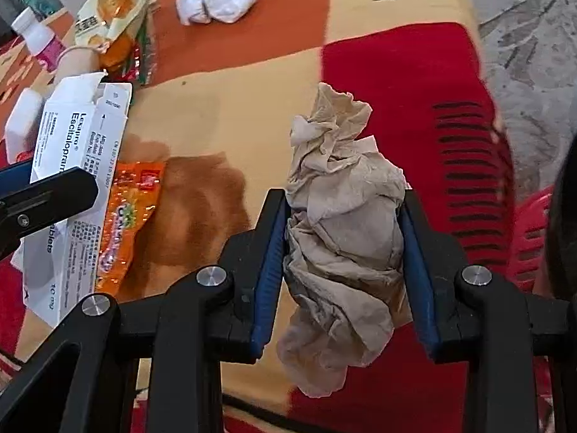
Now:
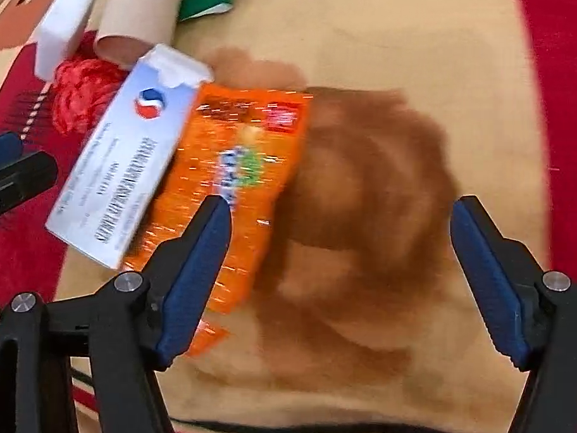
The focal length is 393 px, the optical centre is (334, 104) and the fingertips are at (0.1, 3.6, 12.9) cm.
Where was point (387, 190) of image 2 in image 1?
[205, 224]
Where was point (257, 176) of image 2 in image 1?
[132, 221]
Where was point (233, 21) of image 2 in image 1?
[133, 114]
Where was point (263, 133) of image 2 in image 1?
[137, 192]
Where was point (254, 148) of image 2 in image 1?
[132, 203]
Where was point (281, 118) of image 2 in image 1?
[148, 181]
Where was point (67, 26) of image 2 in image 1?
[24, 127]
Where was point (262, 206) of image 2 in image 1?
[131, 240]
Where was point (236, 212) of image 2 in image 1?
[120, 246]
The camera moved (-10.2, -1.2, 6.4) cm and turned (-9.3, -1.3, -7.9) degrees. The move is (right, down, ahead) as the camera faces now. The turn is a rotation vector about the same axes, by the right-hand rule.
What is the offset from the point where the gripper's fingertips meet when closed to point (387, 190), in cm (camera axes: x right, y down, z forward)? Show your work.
Match in image 1: (205, 224)
Lens distortion: too large to triangulate
Estimated depth: about 16.5 cm
Right of the camera = (x - centre x) * depth / focal length = (387 - 334) * 16.5 / 393 = 2.2 cm
Down from the camera = (y - centre y) * depth / focal length = (190 - 104) * 16.5 / 393 = 3.6 cm
From the fingertips = (right, down, depth) - fingertips = (2.2, 3.6, 16.5) - (0.1, 3.6, 12.9) = (2.1, 0.0, 3.6) cm
Between the fingers? no
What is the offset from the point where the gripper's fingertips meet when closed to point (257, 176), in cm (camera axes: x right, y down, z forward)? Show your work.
Match in image 1: (132, 221)
Lens distortion: too large to triangulate
Estimated depth: about 17.6 cm
Right of the camera: about -3.5 cm
Down from the camera: about 3.4 cm
From the fingertips = (right, down, depth) - fingertips = (-3.5, 3.4, 17.6) - (0.1, 3.6, 12.9) = (-3.6, -0.2, 4.7) cm
Between the fingers? no
